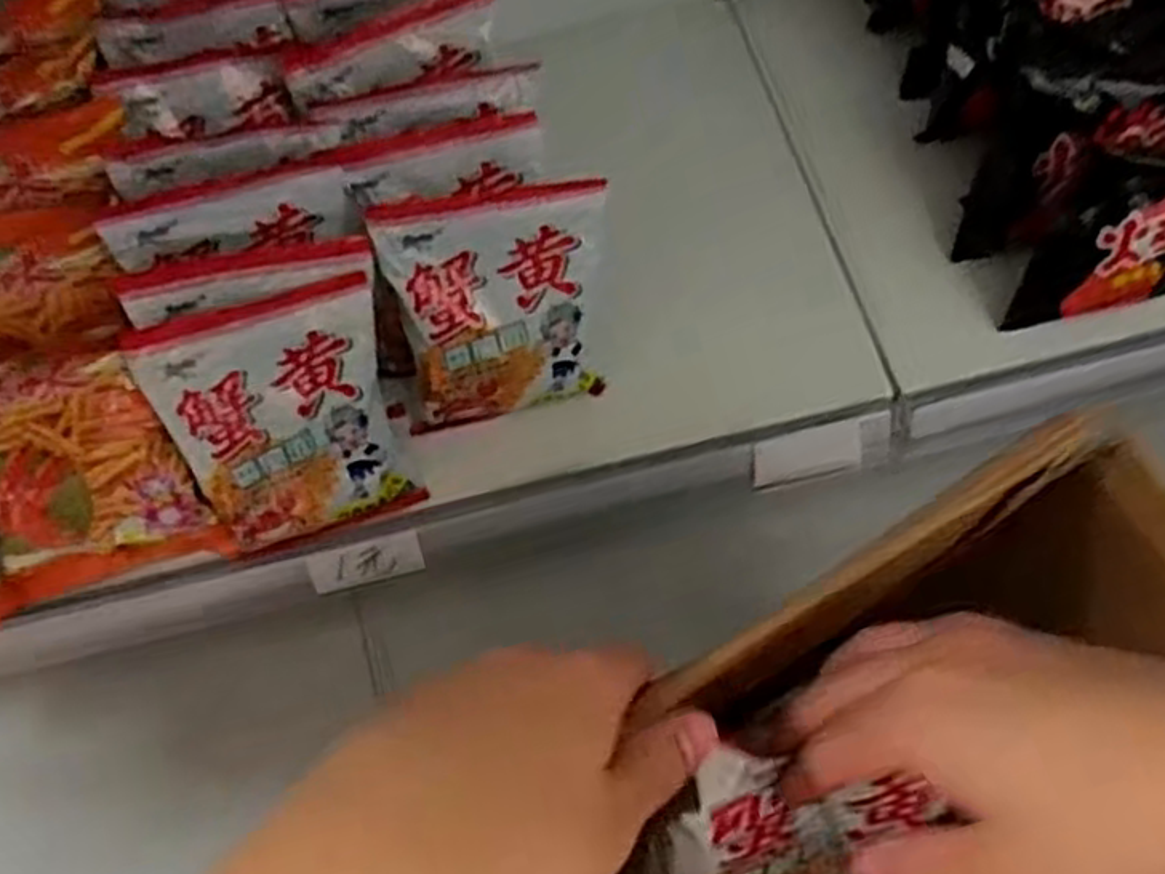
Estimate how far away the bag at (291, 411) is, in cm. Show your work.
Edge pixels: (122, 356), (372, 291)
Actual size ≈ 14.9 cm
Size in the image = √((372 - 122)² + (356 - 291)²) = 258 px
Focal length ≈ 1070 px
Depth = focal length × actual size / size in the image = 1070 × 14.9 / 258 = 61.8 cm
